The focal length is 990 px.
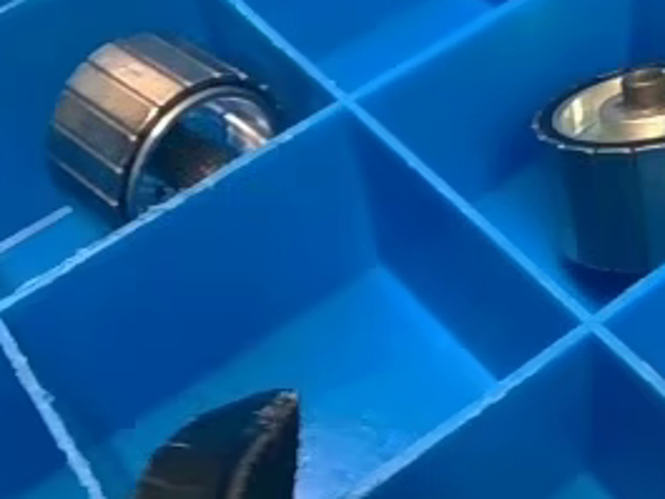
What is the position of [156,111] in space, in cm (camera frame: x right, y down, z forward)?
(-2.6, -2.0, 15.1)

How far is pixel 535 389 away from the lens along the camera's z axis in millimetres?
119

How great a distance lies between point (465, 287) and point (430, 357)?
1.9cm

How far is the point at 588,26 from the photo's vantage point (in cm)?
16.4

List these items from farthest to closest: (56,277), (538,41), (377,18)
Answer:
(377,18), (538,41), (56,277)

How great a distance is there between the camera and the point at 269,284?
15.8 cm

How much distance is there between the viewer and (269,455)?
8.7 cm

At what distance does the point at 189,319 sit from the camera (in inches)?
5.99

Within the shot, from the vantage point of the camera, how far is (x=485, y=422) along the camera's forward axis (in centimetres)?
11.7

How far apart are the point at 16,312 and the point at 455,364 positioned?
0.220 feet

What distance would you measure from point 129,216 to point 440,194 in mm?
50

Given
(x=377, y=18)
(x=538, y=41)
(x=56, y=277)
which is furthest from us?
(x=377, y=18)

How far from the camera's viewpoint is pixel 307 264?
0.525 ft

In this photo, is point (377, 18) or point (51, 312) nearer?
point (51, 312)

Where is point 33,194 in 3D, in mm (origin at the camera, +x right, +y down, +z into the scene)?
(-52, -9, 179)

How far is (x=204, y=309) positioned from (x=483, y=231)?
4.7cm

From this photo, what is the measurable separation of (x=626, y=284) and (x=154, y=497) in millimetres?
105

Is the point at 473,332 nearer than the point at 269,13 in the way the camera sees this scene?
Yes

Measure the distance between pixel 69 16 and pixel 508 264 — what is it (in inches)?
3.36

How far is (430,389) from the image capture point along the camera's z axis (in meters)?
0.156

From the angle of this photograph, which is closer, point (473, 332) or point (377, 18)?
point (473, 332)

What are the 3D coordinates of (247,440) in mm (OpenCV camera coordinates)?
(-7, 16, 85)

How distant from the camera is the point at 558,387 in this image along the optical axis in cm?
12.2
